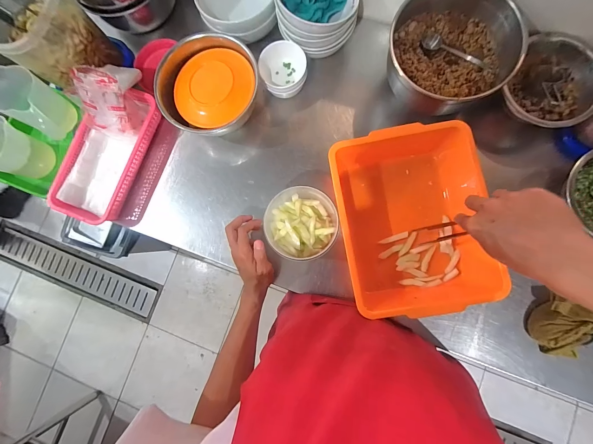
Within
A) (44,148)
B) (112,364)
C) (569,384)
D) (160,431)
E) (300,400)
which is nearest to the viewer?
(300,400)

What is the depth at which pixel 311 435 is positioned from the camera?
0.673 ft

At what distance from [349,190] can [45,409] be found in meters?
1.842

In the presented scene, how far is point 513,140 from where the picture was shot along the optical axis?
577 mm

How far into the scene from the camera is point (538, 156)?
558 mm

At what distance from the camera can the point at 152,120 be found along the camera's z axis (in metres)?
0.565

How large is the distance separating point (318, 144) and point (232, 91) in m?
0.195

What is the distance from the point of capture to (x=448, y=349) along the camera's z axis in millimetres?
497

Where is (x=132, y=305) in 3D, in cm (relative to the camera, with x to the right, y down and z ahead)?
(-85.8, 43.6, 141.2)

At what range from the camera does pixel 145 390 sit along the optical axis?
1337 mm

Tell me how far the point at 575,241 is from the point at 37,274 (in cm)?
207.3

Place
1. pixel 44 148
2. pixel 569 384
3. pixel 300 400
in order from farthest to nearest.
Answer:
pixel 44 148, pixel 569 384, pixel 300 400

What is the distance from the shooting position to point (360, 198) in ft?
1.782

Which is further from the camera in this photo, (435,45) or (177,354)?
(177,354)

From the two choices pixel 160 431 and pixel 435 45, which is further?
pixel 435 45

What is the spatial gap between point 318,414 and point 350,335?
0.139 meters

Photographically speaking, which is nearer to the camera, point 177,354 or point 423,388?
point 423,388

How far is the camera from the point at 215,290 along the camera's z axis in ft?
4.563

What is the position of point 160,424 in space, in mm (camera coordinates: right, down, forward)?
(-169, 252, 336)

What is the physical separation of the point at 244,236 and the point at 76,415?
140.4 centimetres

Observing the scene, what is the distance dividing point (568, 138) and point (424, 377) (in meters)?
0.549

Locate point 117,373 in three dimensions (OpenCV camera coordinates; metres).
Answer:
(-0.901, 0.763, 1.361)

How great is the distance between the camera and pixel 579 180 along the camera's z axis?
48.4cm
